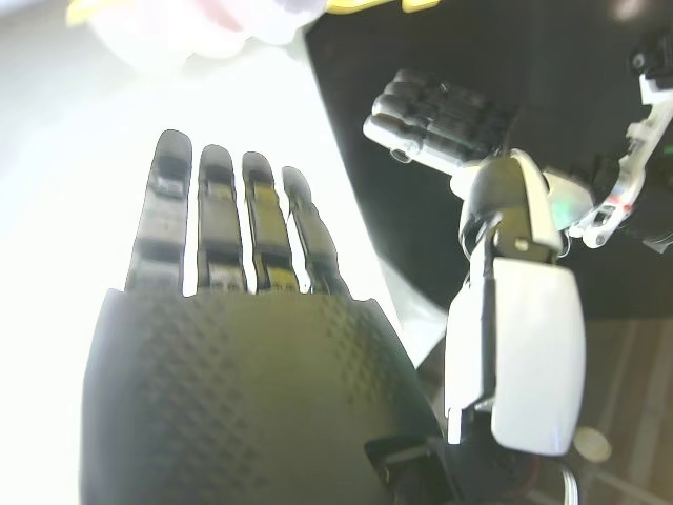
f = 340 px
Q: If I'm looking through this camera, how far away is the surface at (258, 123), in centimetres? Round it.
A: 38 centimetres, roughly.
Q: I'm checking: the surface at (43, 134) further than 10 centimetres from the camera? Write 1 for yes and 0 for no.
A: 1
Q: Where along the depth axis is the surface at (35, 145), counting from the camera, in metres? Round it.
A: The surface at (35, 145) sits about 0.26 metres away.
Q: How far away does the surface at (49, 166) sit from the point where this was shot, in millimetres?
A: It's 274 millimetres away.
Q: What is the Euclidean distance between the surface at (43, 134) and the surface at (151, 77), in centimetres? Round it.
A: Roughly 11 centimetres in a straight line.
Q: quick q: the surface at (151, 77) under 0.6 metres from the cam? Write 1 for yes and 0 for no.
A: 1
